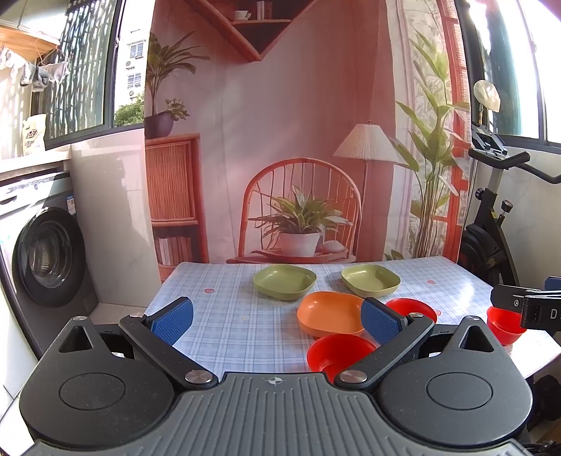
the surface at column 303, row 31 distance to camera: 26.4 inches
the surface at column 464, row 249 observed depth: 39.7 inches
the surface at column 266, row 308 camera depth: 23.0 inches
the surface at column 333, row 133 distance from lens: 31.2 inches
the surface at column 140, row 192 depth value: 47.1 inches
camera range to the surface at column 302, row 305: 21.4 inches
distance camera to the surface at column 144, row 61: 43.4 inches
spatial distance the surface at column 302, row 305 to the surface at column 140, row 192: 41.6 inches
